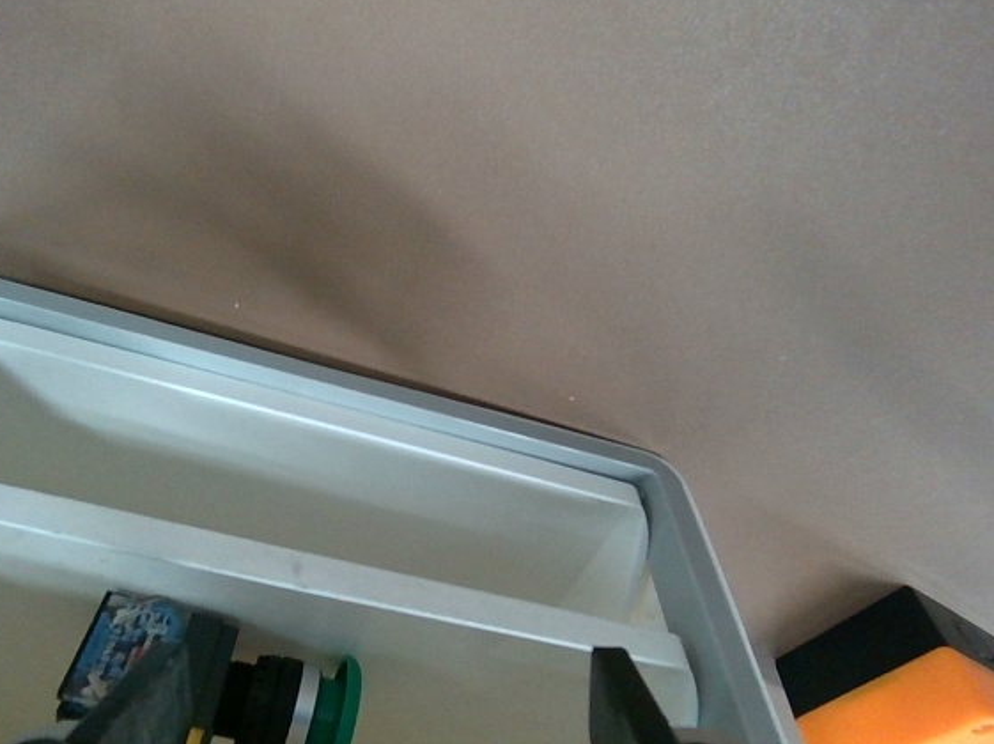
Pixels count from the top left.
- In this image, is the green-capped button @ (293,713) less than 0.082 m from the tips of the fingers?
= yes
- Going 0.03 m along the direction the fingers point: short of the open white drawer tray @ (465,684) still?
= yes
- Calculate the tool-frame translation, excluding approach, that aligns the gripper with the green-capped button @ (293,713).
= 0.029 m left and 0.020 m down
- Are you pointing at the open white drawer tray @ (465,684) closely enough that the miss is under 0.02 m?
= no
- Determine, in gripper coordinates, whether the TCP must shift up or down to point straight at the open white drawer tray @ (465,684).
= down
